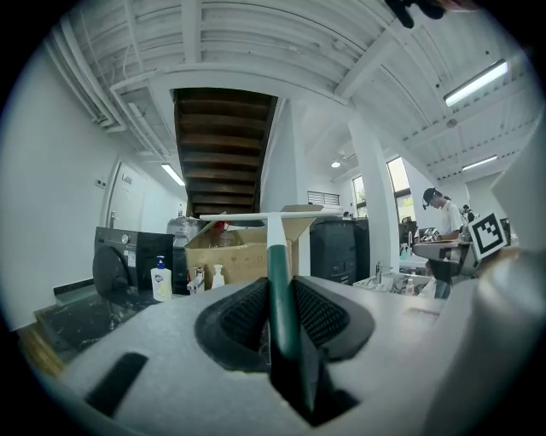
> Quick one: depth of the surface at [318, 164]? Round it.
approx. 253 inches
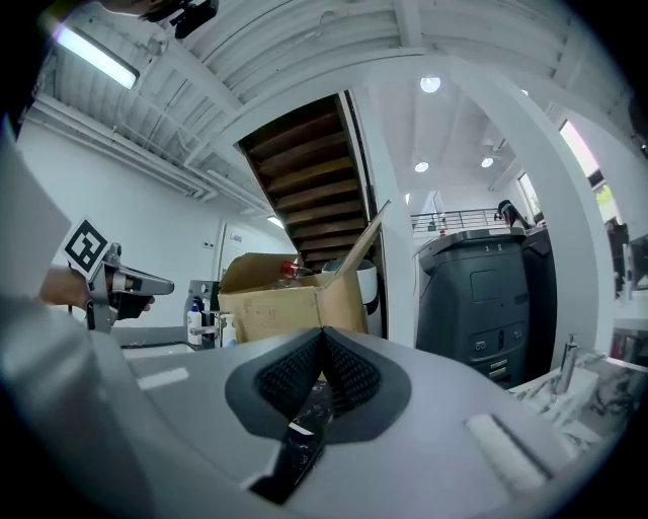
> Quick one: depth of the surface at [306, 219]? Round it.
approx. 83 inches
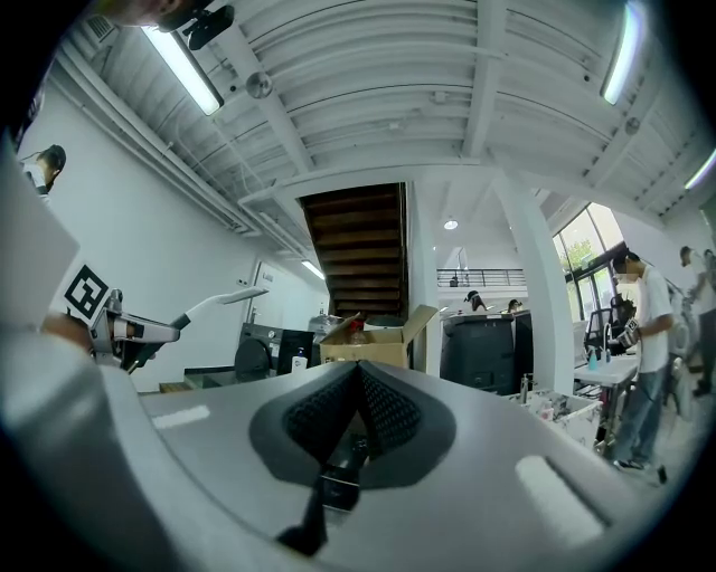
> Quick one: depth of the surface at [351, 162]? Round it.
approx. 59 inches
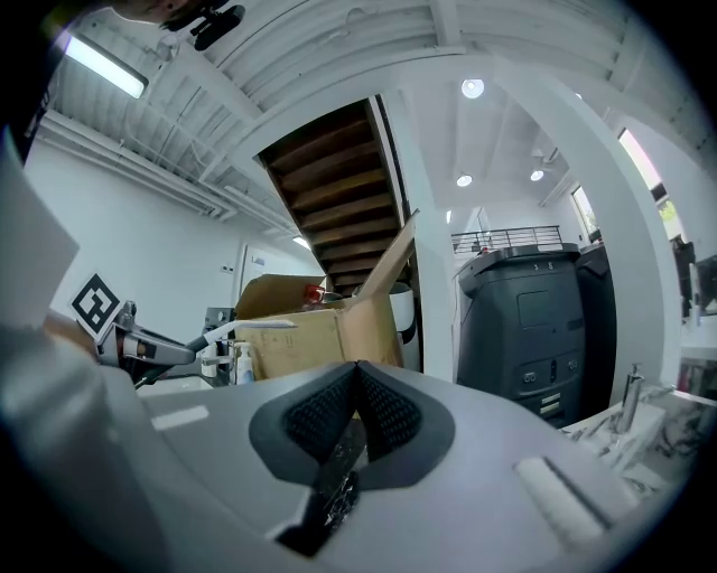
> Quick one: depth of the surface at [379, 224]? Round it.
approx. 74 inches
